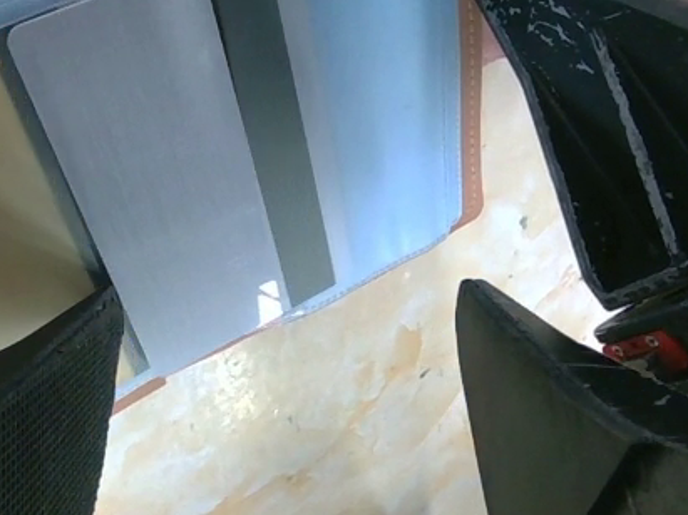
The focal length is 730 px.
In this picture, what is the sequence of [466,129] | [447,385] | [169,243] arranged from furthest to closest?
1. [447,385]
2. [466,129]
3. [169,243]

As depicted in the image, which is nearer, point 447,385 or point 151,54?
point 151,54

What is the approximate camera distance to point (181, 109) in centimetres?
14.1

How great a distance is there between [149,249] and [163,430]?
5.9 cm

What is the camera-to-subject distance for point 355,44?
6.26 inches

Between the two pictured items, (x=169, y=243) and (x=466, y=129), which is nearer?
(x=169, y=243)

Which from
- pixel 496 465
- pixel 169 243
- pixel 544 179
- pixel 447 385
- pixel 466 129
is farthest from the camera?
pixel 447 385

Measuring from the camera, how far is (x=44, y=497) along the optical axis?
99 mm

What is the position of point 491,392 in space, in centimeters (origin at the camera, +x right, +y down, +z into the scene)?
(2.4, 2.2, 12.5)

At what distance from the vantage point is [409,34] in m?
0.17

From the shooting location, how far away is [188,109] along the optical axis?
14.2cm

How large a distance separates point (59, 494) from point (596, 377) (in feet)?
0.25

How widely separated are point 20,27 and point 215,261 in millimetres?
67

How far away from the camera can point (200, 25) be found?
135mm

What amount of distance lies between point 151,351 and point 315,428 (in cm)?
7.7

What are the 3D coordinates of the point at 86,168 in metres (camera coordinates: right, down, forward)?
(-0.050, -0.017, 0.135)

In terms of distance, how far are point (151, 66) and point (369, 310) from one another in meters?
0.11

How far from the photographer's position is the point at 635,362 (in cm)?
13.7

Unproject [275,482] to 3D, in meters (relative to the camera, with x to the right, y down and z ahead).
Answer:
(-0.022, 0.069, 0.229)

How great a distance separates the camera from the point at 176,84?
13.8 cm

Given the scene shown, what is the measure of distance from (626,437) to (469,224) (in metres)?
0.15

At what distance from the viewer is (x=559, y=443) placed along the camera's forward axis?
9.6 cm

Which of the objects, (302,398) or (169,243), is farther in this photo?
(302,398)
